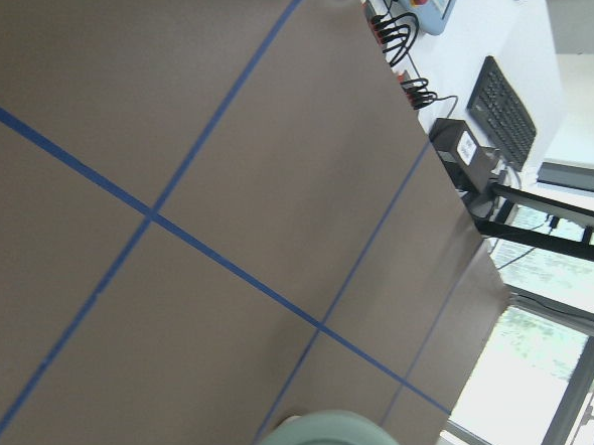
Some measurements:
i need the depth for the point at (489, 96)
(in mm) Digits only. 1178
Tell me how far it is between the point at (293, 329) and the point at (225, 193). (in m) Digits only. 0.274
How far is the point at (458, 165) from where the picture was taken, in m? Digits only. 1.086
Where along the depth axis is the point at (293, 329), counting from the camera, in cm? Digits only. 74.3
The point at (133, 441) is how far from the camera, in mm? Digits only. 584
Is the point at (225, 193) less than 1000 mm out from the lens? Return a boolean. True
